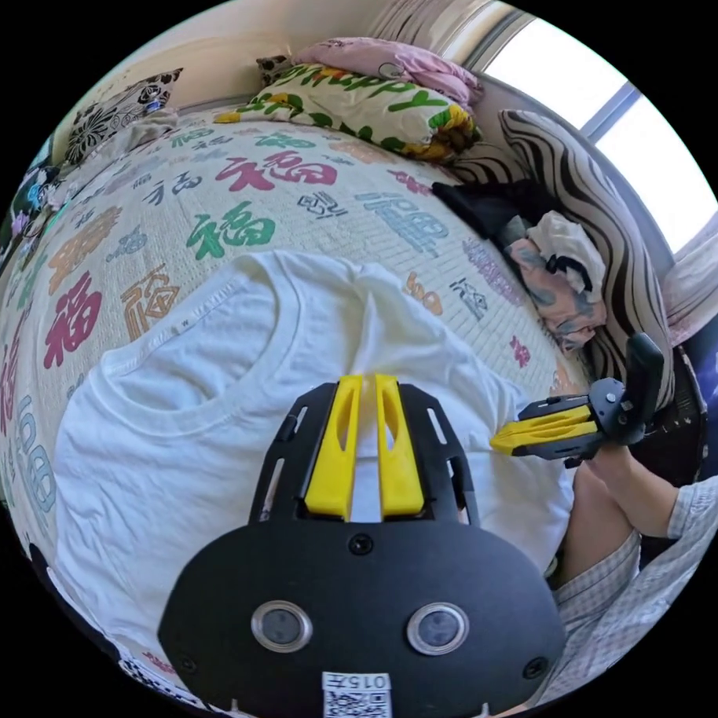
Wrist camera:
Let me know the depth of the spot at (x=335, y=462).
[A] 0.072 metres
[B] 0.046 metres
A

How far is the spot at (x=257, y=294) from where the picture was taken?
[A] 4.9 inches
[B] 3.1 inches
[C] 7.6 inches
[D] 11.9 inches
C

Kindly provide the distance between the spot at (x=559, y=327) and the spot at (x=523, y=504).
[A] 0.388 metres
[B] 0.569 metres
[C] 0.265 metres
A

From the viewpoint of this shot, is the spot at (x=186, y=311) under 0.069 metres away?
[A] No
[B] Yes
A

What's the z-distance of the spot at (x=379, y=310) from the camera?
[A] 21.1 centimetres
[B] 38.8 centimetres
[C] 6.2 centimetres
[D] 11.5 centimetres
A

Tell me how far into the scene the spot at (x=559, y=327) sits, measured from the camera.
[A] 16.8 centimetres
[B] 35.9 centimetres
B

